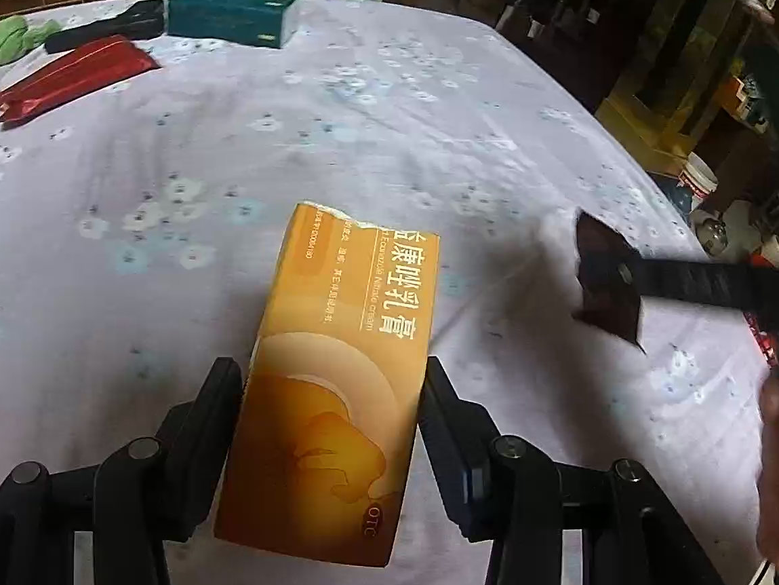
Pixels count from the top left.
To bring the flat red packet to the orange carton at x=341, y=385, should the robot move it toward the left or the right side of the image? Right.
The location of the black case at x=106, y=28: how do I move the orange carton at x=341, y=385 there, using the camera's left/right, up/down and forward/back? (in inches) 10.5 in to the left, then 12.0 in up, then 11.3 in forward.
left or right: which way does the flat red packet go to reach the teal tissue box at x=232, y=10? Right.
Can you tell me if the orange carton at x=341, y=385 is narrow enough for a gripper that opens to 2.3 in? Yes.
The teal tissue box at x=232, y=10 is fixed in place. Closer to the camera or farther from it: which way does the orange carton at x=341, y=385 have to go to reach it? Farther.
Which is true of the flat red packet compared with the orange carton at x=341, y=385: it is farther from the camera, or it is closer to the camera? Farther.
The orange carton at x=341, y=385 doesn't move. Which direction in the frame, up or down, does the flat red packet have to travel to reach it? Down.
